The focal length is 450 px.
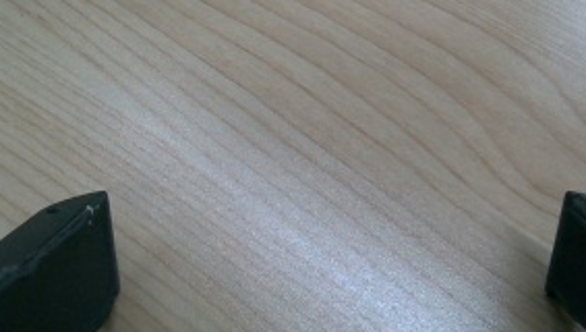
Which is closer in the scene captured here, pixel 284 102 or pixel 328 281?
pixel 328 281

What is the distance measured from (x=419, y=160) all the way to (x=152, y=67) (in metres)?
0.076

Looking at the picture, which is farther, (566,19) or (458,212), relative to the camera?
(566,19)

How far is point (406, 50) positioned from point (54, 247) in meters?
0.103

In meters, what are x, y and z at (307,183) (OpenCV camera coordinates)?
(0.003, 0.004, 0.108)

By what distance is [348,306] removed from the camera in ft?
0.311

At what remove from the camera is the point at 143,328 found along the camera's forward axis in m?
0.092

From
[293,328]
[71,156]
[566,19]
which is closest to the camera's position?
[293,328]

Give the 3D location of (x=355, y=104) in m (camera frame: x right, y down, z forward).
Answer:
(0.016, -0.016, 0.120)

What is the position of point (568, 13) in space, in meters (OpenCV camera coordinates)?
(0.082, -0.045, 0.136)

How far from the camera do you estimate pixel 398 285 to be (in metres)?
0.097

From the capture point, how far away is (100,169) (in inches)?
4.36

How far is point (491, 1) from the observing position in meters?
0.138

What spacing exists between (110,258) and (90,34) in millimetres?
80

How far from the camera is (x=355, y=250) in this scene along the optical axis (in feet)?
0.330

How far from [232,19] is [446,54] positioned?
6.2 centimetres

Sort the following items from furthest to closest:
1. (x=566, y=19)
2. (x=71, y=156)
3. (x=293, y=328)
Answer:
1. (x=566, y=19)
2. (x=71, y=156)
3. (x=293, y=328)

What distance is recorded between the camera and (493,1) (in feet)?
0.453

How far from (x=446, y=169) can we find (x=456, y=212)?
0.012 m

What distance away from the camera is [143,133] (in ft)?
0.379

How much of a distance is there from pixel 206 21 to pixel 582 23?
111mm

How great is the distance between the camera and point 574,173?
110mm
